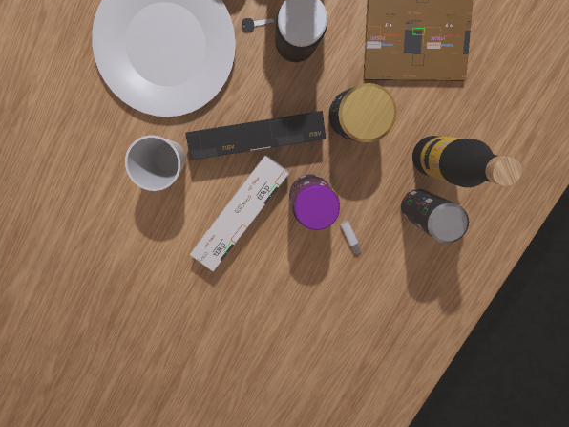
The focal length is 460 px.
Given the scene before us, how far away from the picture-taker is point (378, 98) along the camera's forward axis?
23.22 inches

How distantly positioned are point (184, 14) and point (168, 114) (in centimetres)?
14.2

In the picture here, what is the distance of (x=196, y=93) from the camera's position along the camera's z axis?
676 millimetres

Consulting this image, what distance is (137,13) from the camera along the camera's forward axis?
2.167 ft

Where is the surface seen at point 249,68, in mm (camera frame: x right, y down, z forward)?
(-51, -214, 683)

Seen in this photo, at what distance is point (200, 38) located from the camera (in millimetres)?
669

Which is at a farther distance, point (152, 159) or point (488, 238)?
point (488, 238)

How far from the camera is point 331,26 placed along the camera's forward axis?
67.6 cm

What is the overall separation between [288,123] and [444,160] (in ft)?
0.704

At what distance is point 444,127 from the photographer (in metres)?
0.708

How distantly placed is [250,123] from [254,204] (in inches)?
4.63

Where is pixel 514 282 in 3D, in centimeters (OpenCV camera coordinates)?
(84.6, 25.3, 174.0)

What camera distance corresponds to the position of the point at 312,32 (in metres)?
0.536

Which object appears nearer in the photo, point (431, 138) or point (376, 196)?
point (431, 138)

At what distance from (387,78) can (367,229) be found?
0.750 ft

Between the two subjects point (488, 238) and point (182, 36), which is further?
point (488, 238)

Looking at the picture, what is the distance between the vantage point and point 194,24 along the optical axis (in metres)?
0.665
